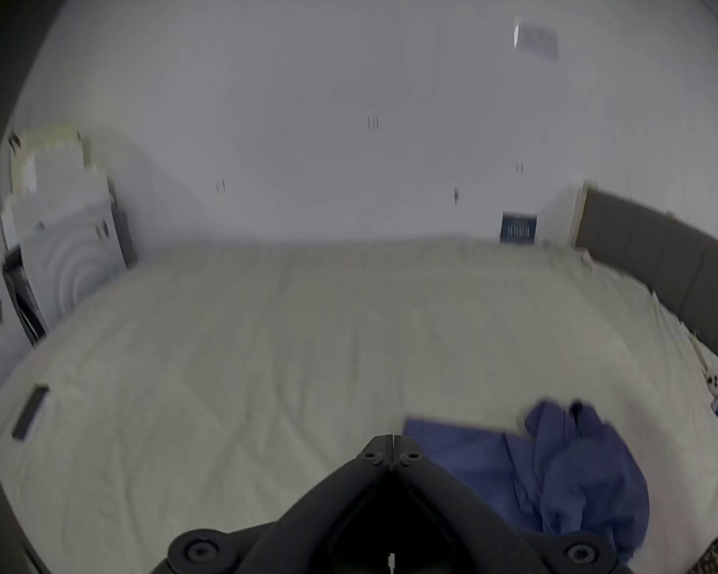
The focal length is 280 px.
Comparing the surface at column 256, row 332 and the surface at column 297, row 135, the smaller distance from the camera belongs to the surface at column 256, row 332.
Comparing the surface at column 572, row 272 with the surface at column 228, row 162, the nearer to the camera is the surface at column 572, row 272.
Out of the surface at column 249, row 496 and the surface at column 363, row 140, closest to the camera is the surface at column 249, row 496.
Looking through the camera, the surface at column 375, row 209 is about 109.8 cm away.
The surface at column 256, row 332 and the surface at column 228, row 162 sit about 86.8 cm from each other.
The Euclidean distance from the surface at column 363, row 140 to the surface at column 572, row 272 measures 89.0 cm.
